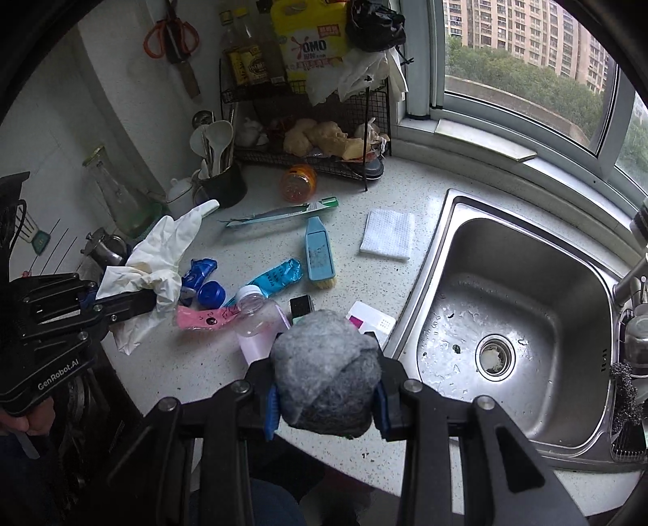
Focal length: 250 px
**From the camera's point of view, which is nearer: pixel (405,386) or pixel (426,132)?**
Pixel (405,386)

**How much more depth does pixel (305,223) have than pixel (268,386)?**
33.5 cm

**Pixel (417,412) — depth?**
6.9 cm

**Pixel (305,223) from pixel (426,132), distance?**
32.0 cm

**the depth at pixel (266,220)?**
40.8 cm

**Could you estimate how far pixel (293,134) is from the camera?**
42.7 cm

